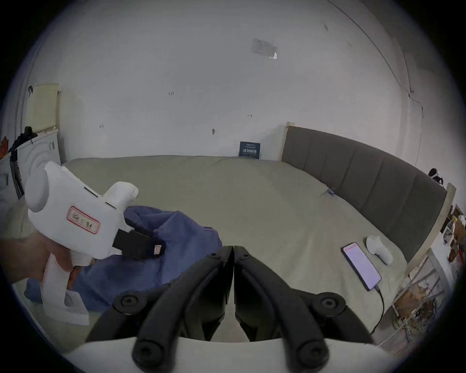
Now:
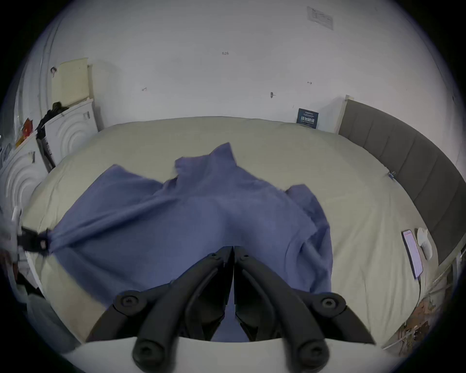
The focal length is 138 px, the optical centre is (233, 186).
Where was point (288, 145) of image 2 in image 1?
[216, 181]
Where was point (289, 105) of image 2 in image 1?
[231, 139]
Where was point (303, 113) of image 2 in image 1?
[245, 145]
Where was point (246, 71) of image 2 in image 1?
[190, 110]
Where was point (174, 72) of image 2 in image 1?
[127, 111]
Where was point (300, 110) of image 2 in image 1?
[241, 143]
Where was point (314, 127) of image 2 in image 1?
[257, 157]
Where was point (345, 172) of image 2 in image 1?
[269, 200]
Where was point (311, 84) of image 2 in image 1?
[252, 117]
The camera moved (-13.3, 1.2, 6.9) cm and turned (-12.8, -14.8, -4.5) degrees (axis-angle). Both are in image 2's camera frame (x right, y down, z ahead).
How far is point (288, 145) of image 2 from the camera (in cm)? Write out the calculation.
Same point in image 1: (216, 181)
Lens distortion: too large to triangulate
Depth ≈ 49.7 cm
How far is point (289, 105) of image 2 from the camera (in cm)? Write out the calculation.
Same point in image 1: (231, 139)
Lens distortion: too large to triangulate
Depth ≈ 83.0 cm
